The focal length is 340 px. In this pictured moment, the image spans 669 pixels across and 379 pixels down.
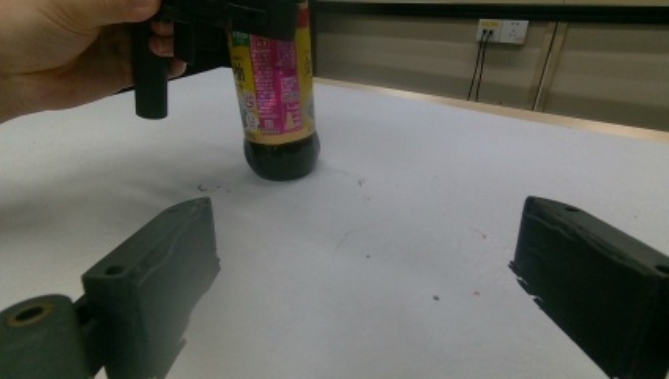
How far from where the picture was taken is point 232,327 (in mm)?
167

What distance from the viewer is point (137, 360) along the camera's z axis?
60 mm

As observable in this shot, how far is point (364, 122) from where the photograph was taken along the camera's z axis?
0.396m

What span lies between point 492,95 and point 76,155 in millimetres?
1462

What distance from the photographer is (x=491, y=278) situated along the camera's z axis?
7.39 inches

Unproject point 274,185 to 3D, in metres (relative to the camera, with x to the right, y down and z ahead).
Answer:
(-0.049, -0.003, 0.281)

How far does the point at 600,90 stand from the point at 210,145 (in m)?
1.436

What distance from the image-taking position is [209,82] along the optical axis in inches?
22.44

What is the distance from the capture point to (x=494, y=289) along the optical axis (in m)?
0.181

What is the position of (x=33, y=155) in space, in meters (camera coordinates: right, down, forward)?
(-0.308, -0.034, 0.350)

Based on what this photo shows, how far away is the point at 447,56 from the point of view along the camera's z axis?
1439 mm

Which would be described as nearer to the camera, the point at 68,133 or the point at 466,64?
the point at 68,133

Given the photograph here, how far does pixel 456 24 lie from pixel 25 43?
1.467m

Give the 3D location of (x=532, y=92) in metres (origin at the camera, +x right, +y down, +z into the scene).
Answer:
(0.783, -0.381, 1.344)

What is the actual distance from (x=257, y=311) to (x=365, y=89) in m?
0.488

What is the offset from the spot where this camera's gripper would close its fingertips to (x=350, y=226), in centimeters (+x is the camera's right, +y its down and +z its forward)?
(0.3, 1.9, 11.9)

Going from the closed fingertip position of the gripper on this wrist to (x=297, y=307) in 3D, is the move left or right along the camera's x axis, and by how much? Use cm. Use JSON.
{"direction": "left", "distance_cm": 2.8}

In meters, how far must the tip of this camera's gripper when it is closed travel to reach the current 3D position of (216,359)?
0.101

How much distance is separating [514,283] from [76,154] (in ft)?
1.333

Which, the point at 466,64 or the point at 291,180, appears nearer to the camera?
the point at 291,180

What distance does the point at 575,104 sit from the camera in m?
1.293

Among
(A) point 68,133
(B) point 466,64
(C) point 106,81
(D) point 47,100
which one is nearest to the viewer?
(D) point 47,100

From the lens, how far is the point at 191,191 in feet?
0.908

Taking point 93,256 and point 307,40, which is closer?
point 93,256

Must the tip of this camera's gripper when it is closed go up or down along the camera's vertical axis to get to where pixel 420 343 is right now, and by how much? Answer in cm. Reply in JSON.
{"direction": "down", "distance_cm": 6.4}

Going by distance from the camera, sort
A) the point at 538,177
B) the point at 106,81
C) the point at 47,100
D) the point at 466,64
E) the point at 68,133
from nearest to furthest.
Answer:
the point at 47,100 < the point at 106,81 < the point at 538,177 < the point at 68,133 < the point at 466,64

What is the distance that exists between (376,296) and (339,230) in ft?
0.197
